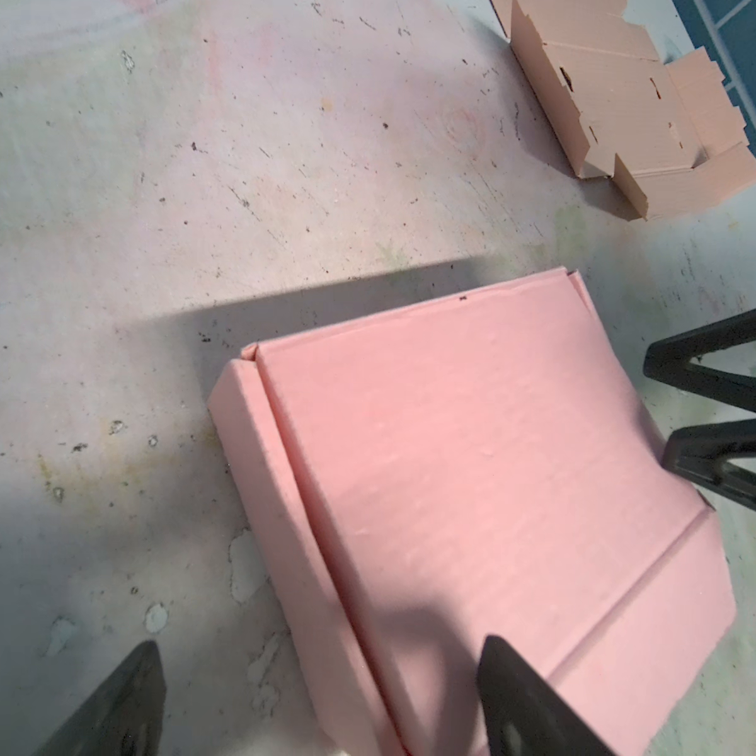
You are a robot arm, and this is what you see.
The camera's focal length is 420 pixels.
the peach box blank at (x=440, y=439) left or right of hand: right
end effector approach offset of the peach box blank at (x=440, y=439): 43 millimetres
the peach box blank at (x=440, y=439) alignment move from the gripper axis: right 37 millimetres and up 27 millimetres
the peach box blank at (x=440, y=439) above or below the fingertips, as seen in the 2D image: above
